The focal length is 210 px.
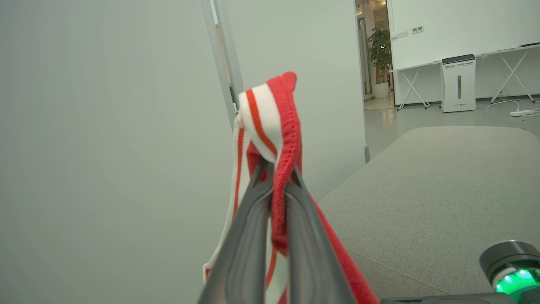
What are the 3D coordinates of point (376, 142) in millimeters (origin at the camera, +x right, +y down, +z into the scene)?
(1214, -44, 2354)

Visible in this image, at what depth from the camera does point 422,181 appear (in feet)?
1.900

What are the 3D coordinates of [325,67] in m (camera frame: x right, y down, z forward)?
(0.283, -0.398, 1.043)

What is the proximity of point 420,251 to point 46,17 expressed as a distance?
33.86 inches

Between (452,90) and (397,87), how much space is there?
0.915m

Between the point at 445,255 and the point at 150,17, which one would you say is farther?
the point at 150,17

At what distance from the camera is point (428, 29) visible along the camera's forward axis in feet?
9.417

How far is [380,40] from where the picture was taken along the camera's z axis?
3982mm

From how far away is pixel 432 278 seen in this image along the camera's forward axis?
13.44 inches

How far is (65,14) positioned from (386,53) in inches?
186.82

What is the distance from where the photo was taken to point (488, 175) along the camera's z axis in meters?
0.540

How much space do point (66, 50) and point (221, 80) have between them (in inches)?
14.45

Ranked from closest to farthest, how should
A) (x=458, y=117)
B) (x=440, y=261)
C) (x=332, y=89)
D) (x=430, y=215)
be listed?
(x=440, y=261) < (x=430, y=215) < (x=332, y=89) < (x=458, y=117)

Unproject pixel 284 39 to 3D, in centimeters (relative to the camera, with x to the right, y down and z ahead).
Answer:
(6.2, -43.6, 83.8)

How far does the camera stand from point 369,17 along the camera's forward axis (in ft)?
13.122

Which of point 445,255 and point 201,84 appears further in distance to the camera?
point 201,84

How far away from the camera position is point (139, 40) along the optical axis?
0.494 m

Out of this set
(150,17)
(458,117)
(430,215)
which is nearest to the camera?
(430,215)

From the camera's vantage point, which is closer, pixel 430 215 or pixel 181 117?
pixel 430 215

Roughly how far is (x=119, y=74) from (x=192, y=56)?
19.5 cm

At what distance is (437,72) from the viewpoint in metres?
3.013

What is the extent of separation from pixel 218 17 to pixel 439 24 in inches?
139.94

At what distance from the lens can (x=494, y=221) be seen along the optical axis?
1.275 ft
